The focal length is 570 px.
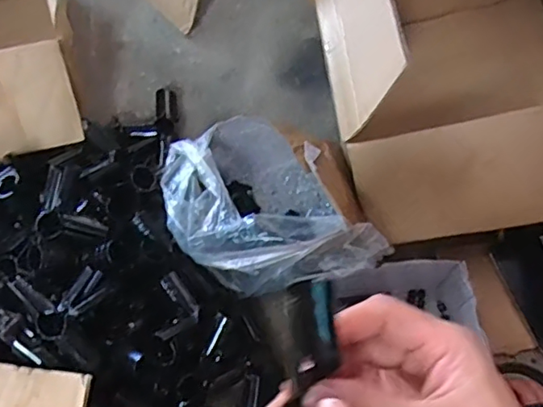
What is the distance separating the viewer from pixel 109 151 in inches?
29.76

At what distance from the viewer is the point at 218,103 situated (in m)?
0.87

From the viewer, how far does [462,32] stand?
802 mm

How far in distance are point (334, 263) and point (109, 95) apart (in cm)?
46.4

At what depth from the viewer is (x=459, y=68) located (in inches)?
31.30

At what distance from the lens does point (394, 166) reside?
0.65m

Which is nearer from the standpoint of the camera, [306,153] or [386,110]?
[306,153]

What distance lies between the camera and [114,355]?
615 millimetres

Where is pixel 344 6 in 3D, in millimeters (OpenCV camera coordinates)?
(90, -244, 707)

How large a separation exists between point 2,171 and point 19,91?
129 millimetres

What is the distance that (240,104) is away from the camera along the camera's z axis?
86.3 cm

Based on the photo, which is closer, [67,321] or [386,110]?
[67,321]

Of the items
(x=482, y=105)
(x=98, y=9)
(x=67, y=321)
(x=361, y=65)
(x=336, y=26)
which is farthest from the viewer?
(x=98, y=9)

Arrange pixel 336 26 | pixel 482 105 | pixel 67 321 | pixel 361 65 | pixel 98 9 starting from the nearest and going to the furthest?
pixel 67 321
pixel 361 65
pixel 336 26
pixel 482 105
pixel 98 9

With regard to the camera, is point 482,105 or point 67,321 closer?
point 67,321

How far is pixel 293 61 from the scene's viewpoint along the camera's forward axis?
0.89 meters

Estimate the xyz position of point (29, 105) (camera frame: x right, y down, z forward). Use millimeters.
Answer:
(-317, -129, 743)

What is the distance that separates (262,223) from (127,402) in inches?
9.61

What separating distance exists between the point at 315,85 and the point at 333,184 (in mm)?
280

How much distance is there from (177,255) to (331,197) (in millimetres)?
188

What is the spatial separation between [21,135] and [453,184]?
55.3 centimetres

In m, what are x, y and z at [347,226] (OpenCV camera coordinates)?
(0.080, 0.024, 0.601)

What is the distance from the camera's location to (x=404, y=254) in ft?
2.42
